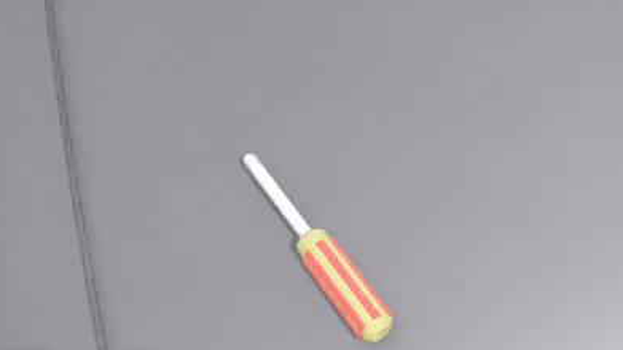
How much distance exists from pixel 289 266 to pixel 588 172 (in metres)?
0.16

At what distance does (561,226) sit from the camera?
14.99 inches

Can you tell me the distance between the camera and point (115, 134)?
476 mm

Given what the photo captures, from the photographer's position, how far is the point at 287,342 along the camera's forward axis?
0.39 meters

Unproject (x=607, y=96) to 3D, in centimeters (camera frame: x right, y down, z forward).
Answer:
(15.4, -4.1, 40.3)

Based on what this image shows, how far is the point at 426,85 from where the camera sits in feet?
1.42

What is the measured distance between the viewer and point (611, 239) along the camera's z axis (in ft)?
1.22

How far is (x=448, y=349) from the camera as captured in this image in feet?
1.22

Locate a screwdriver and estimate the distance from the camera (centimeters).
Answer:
[329, 266], 38.5 centimeters

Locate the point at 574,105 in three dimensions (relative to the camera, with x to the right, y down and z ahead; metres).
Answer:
(0.137, -0.036, 0.406)

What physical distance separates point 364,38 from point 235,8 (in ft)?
0.29

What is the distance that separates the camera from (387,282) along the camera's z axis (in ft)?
1.29

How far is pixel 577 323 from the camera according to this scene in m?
0.36
